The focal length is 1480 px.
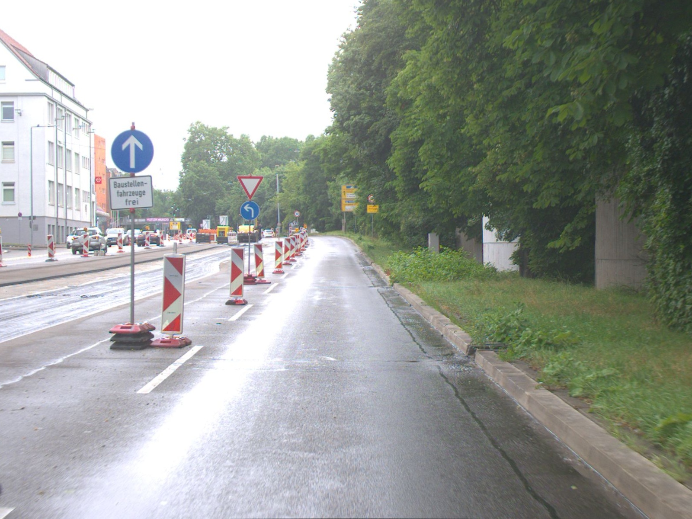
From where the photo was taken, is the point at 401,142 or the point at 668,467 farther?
the point at 401,142

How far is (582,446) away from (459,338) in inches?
463

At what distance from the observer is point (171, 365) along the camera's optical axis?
1757cm

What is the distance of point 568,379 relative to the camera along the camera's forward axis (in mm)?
14001

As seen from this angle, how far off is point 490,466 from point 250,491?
1944 millimetres

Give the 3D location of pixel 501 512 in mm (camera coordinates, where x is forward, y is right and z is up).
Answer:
(8402, 879, -1423)

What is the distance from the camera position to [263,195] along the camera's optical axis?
1789 inches

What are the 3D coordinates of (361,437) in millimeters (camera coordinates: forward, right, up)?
(11620, 121, -1385)

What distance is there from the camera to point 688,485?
831 centimetres

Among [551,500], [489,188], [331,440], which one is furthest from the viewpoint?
[489,188]

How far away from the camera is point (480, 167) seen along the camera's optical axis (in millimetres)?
44226

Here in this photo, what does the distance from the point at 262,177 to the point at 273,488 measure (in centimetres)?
3660

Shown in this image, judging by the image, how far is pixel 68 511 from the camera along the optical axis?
8.39 meters

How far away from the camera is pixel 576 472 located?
389 inches

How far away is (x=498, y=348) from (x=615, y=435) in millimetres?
7809

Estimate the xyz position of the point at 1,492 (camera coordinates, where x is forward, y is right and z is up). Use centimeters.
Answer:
(848, -197, -132)

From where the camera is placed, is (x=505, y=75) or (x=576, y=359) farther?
(x=505, y=75)

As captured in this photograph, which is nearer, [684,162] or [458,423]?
[458,423]

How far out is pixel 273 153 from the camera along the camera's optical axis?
45364mm

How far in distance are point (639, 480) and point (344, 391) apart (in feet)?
21.6

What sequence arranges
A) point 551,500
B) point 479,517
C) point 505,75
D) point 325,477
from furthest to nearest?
point 505,75 → point 325,477 → point 551,500 → point 479,517

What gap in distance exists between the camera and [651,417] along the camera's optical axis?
417 inches

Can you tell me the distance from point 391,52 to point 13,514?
208ft
